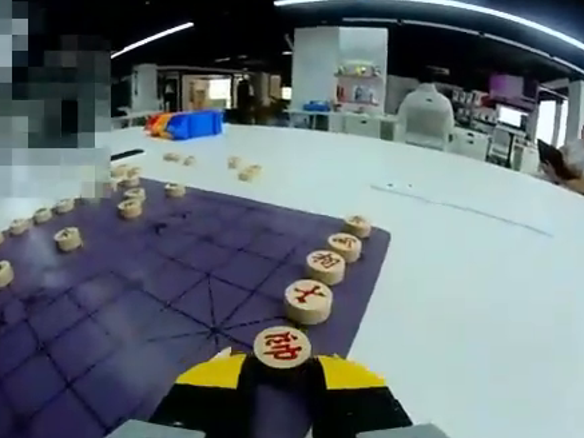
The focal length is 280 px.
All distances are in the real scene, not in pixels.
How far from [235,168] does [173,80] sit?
5636 millimetres

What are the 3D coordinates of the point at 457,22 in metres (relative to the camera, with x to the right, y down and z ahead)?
(2.800, -3.299, 3.213)

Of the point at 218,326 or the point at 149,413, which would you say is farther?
the point at 218,326

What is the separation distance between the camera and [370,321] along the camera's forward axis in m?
0.154

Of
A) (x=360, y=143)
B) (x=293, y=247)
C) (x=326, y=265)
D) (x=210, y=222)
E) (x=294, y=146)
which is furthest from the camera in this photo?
(x=360, y=143)

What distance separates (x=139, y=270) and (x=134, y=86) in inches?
236.36

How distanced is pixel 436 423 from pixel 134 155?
66.1 cm

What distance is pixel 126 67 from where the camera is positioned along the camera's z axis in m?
4.366

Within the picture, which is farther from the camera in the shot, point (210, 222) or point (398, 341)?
point (210, 222)

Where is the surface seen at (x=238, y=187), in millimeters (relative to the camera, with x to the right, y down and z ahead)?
(-70, -42, 366)

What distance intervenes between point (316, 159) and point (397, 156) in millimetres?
235

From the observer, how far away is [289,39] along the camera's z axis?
492.6 centimetres

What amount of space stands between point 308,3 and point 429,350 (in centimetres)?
510.5

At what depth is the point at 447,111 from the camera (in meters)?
2.118

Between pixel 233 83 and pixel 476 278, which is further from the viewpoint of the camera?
pixel 233 83

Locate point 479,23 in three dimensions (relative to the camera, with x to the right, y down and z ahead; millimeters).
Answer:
(3086, -3204, 2965)

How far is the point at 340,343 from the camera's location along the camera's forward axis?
13.6cm

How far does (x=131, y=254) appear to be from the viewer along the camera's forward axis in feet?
0.664

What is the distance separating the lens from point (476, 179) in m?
0.508

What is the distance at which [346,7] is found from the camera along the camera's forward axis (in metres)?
3.670

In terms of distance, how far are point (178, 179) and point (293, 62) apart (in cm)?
554.7

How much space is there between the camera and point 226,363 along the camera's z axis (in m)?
0.091

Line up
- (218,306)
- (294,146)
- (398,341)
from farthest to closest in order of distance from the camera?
(294,146) → (218,306) → (398,341)
